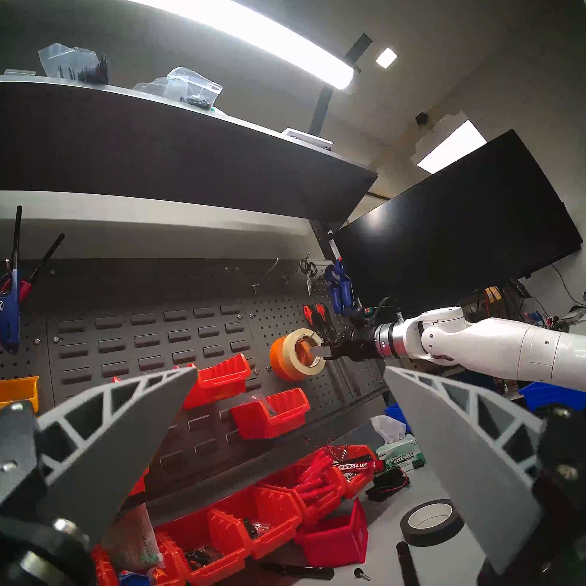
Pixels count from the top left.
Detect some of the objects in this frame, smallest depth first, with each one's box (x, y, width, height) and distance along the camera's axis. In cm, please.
clear plastic container: [38, 43, 62, 37]; 38.0 cm
red plastic bin: [296, 498, 72, 69]; 42.0 cm
red plastic bin: [154, 509, 96, 77]; 42.5 cm
black tape roll: [400, 499, 65, 48]; 42.6 cm
red plastic bin: [214, 486, 88, 73]; 47.3 cm
red plastic bin: [182, 354, 69, 56]; 51.0 cm
clear plastic container: [163, 67, 60, 43]; 52.9 cm
red plastic bin: [230, 388, 80, 51]; 56.8 cm
black flat screen monitor: [334, 130, 248, 187]; 69.1 cm
green white box: [376, 434, 49, 38]; 74.3 cm

